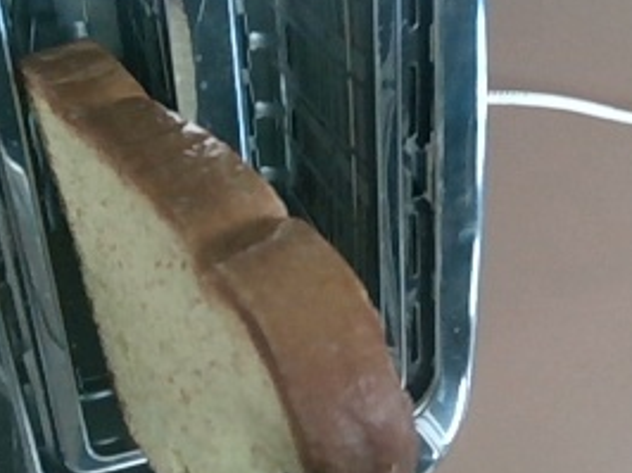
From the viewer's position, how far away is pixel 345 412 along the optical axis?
137mm

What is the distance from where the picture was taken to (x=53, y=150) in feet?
0.707

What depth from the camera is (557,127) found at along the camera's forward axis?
1.579 feet

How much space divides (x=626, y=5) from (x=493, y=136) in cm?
9.7

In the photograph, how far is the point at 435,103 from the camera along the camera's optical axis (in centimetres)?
25.3

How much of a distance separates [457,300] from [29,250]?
12.6 centimetres

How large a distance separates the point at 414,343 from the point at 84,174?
132mm

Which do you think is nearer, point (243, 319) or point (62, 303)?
point (243, 319)

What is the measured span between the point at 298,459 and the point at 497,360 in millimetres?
419

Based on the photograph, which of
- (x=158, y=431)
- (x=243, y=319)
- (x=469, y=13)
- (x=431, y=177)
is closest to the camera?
(x=243, y=319)

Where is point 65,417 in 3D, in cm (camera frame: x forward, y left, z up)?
(26.0, 6.8, -4.9)

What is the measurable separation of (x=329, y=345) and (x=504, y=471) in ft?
1.567

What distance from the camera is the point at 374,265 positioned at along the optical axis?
11.39 inches

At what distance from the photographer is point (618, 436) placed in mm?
597

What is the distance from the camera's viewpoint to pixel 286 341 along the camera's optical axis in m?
0.137

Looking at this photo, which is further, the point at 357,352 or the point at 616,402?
the point at 616,402

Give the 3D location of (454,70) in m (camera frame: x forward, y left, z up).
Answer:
(0.249, -0.038, 0.046)

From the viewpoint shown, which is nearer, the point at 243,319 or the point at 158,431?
the point at 243,319

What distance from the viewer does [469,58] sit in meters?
0.249

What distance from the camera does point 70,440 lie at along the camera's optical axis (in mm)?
264

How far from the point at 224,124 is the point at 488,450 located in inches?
15.14

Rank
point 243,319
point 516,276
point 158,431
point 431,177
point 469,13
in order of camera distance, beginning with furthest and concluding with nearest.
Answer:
point 516,276, point 431,177, point 469,13, point 158,431, point 243,319

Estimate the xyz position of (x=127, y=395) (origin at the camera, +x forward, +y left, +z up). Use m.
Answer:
(0.240, 0.047, -0.040)
